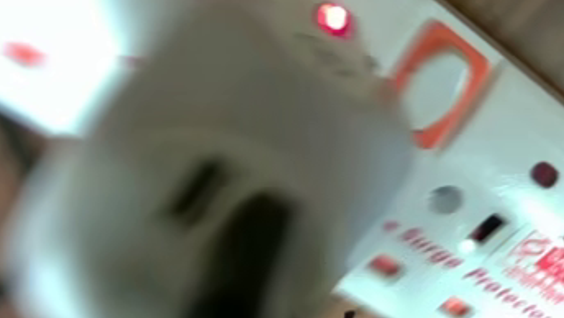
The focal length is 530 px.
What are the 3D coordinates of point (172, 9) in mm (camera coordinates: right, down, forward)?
(-18, -26, 95)

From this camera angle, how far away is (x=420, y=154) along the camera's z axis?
0.104 m

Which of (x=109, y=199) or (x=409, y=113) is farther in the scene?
(x=409, y=113)

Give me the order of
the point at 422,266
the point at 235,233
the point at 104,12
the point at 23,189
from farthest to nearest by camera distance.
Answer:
the point at 23,189 → the point at 422,266 → the point at 104,12 → the point at 235,233

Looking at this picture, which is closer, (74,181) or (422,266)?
(74,181)

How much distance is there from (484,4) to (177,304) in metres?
0.088

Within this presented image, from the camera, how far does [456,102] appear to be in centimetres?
10.1

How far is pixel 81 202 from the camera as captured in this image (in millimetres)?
76

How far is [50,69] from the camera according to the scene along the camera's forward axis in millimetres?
104

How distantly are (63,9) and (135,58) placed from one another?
14 millimetres

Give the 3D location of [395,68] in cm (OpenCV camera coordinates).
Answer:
(2.2, -1.7, 9.8)

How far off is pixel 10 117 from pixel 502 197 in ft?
0.391

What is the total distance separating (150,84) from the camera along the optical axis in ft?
0.238

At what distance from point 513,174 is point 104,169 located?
7.8 centimetres

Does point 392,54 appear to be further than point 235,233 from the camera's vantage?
Yes

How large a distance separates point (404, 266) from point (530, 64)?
5.5 cm

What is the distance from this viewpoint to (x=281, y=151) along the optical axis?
0.073m

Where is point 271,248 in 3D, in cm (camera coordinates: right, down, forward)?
(-0.1, 1.3, 7.5)

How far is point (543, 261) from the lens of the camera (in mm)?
114

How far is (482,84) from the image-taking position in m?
0.100

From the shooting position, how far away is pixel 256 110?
7.2 cm

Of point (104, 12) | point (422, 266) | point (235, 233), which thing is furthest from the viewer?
point (422, 266)
